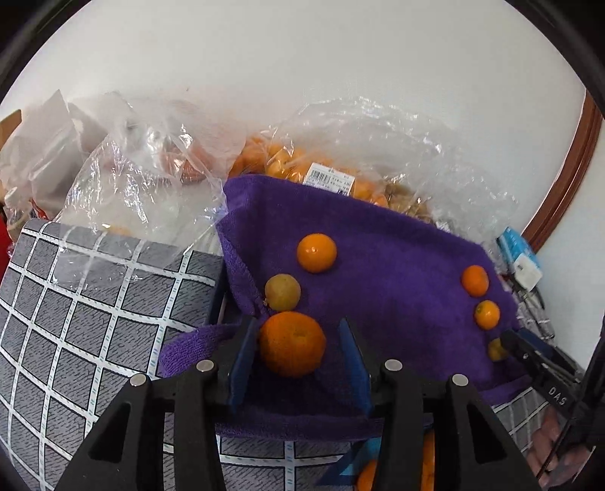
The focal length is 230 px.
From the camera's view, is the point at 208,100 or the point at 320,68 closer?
the point at 320,68

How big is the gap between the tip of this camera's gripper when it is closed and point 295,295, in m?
0.025

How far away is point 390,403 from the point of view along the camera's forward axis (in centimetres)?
6.1

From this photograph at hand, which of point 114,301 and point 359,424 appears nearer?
point 359,424

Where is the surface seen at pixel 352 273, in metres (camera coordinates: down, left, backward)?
(0.010, -0.048, -0.203)

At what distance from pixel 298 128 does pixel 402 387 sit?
0.296 meters

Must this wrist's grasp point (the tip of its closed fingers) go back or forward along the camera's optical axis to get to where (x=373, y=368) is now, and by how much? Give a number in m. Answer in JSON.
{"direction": "back", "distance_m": 0.055}

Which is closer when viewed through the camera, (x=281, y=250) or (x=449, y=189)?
(x=281, y=250)

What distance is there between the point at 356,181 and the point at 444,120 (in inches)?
8.94

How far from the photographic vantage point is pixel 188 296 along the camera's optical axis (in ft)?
0.480

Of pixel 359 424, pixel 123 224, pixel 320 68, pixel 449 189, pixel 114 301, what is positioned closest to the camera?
pixel 359 424

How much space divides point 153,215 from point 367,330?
0.650 ft

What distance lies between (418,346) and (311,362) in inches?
4.24

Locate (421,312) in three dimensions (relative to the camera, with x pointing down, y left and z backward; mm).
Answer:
(47, -115, -195)

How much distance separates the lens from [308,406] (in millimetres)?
119

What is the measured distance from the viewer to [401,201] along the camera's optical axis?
0.291m

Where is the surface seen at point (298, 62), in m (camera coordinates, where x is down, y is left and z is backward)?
(-0.288, 0.001, -0.243)

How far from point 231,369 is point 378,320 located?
0.442ft

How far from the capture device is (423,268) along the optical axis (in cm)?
23.9

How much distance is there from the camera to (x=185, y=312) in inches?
5.44

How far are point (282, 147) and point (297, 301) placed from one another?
0.210 metres

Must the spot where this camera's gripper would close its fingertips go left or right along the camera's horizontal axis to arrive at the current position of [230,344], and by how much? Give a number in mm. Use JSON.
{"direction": "left", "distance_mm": 29}

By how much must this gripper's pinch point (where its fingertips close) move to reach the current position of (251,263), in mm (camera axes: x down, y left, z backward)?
(-34, 34, -31)

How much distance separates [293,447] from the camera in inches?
4.07

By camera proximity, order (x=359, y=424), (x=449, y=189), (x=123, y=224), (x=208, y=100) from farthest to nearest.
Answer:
1. (x=449, y=189)
2. (x=208, y=100)
3. (x=123, y=224)
4. (x=359, y=424)

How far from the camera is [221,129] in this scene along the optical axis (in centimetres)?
23.6

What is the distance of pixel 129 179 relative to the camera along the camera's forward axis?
16.4 centimetres
